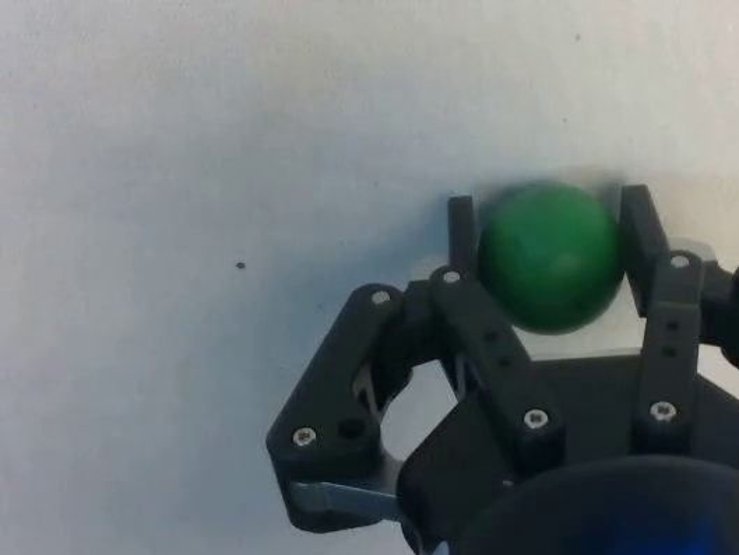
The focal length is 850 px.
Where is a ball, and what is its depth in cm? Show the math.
Pixel: (548, 257)
Endpoints: (551, 182), (551, 333)
Apparent span = 333 - 182 = 151 px
Physical span ≈ 4.4 cm
Depth = focal length * physical span / apparent span = 850 * 4.4 / 151 = 24.8 cm
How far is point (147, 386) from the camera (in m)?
0.307
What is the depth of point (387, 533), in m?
0.364
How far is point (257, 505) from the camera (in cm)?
35.0
